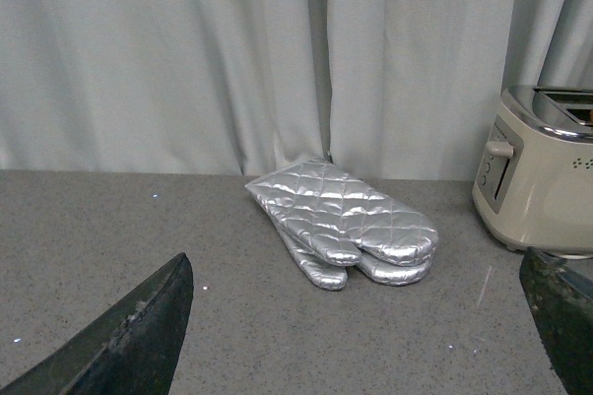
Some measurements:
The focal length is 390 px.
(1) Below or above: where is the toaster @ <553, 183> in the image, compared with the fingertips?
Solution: above
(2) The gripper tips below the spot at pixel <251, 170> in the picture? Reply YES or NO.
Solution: YES
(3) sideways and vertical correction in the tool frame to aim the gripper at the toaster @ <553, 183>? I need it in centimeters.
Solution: 27.1 centimeters to the right, then 15.7 centimeters down
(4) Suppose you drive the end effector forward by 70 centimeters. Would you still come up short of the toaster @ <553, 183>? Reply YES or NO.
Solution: NO
